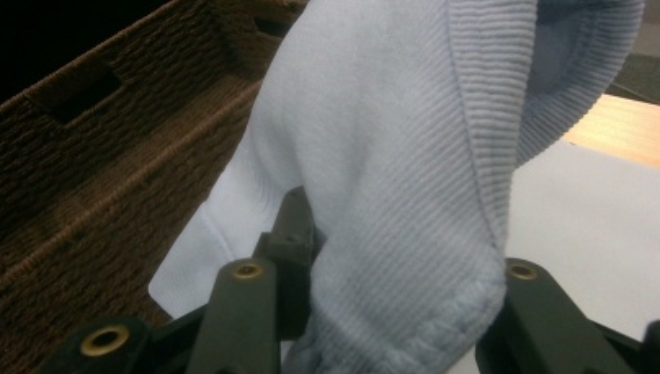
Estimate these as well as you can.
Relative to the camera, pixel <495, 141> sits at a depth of 6.2 centimetres.
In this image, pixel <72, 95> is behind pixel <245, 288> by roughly 32.4 centimetres.
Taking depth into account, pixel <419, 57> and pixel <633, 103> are 39.2 centimetres apart.
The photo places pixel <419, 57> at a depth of 6.8 centimetres.
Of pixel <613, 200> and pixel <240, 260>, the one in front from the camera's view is pixel <240, 260>.
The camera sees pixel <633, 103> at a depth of 34.0 centimetres.
